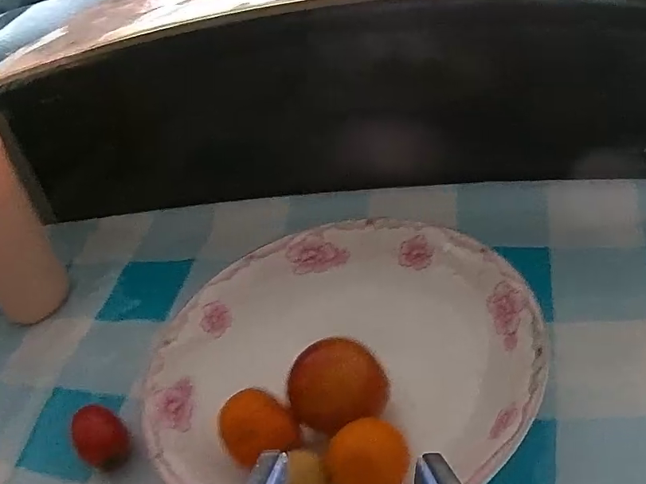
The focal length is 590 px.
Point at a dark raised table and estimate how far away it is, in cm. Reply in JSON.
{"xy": [466, 80], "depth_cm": 30.8}
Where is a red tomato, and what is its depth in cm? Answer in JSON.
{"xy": [99, 435], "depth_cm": 26.8}
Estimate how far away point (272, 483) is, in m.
0.116
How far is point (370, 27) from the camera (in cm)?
29.1
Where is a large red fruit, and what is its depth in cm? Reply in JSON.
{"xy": [338, 384], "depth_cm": 23.6}
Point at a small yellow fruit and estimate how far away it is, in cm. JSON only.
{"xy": [307, 483], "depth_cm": 22.2}
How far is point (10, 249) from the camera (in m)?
0.336
